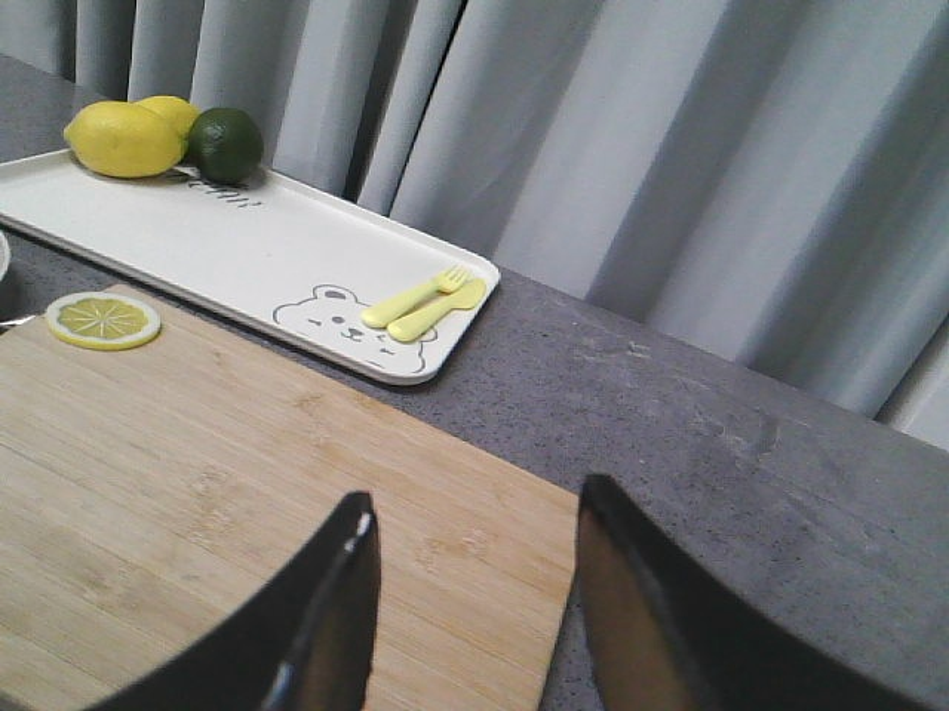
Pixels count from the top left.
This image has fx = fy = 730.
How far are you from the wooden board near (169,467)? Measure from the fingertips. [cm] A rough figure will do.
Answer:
Approximately 27 centimeters.
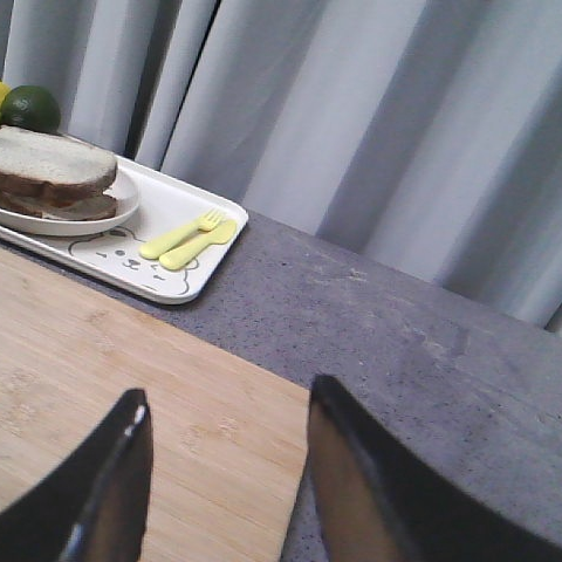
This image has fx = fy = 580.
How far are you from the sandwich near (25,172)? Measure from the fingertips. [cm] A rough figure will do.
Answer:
Approximately 45 centimeters.
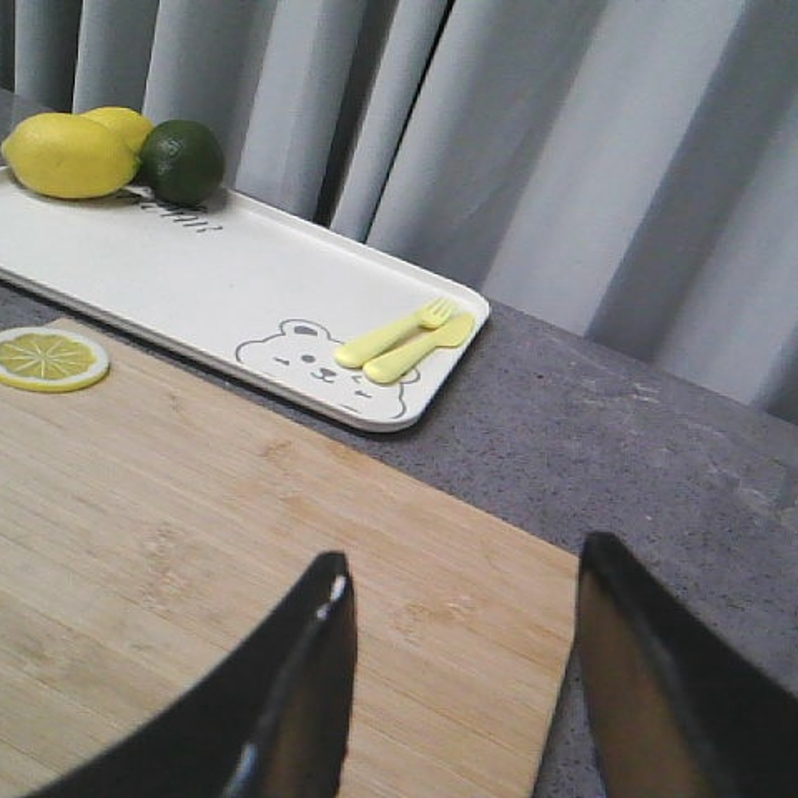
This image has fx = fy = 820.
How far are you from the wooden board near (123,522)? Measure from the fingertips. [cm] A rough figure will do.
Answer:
Approximately 27 centimeters.
